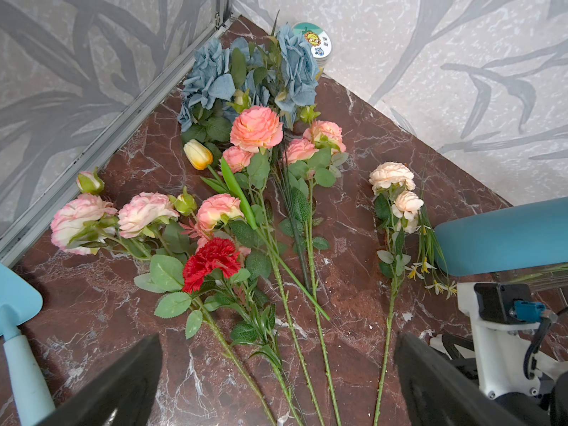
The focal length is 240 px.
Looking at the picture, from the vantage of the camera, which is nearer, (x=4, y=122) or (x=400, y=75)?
(x=4, y=122)

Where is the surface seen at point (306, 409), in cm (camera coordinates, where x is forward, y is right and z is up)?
(34.0, 3.1, -26.2)

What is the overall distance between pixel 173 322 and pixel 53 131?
0.988 feet

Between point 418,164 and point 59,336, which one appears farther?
point 418,164

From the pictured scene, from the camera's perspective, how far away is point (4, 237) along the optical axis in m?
0.325

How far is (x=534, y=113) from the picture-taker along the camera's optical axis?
1.512 ft

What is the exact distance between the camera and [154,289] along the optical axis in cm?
29.4

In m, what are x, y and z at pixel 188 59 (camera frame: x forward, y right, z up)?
(0.503, -0.205, 0.308)

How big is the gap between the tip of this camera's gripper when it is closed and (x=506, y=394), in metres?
0.243

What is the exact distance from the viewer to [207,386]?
12.26 inches

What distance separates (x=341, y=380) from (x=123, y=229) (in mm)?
368

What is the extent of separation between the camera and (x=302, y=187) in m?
0.406

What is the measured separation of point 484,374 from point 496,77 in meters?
0.478

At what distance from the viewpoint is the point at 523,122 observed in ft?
1.578

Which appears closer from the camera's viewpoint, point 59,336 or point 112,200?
point 59,336

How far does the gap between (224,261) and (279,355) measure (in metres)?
0.169

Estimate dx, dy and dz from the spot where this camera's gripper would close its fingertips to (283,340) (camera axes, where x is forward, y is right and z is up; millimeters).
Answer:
(260, 1, -128)

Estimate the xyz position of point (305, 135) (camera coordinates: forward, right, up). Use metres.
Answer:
(0.440, 0.039, 0.134)

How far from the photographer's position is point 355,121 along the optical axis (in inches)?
20.70

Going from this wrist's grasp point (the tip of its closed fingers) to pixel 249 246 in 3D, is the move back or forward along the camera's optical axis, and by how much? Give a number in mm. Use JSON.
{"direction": "forward", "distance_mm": 253}

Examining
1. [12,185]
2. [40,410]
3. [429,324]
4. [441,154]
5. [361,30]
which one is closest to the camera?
[40,410]

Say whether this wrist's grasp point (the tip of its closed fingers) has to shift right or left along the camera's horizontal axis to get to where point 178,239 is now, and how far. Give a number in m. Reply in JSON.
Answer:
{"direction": "left", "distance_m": 0.147}

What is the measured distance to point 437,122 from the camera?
548mm

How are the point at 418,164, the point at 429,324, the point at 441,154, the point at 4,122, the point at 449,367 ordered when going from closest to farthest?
the point at 449,367
the point at 4,122
the point at 429,324
the point at 418,164
the point at 441,154

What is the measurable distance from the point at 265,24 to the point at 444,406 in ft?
2.107

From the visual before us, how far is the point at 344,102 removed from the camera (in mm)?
532

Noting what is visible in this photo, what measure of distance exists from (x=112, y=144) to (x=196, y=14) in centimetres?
30.6
